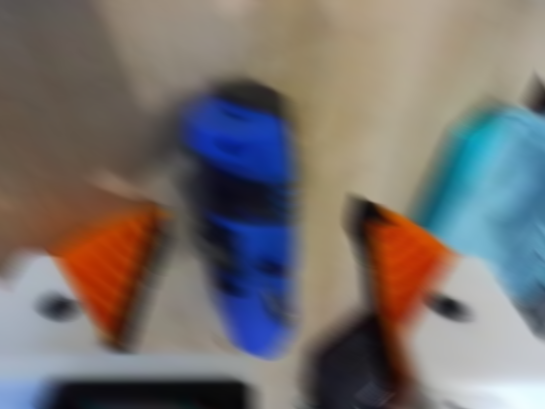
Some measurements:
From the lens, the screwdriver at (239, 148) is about 15.0 cm away.
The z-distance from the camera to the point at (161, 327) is 26.2 cm.
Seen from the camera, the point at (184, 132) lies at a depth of 17.5 cm.
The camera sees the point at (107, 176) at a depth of 16.5 cm.
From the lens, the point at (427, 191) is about 39.3 cm away.
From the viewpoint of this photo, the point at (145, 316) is 24.3 cm away.
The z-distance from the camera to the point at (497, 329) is 13.6 cm.
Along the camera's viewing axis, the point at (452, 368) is 12.5 cm out.
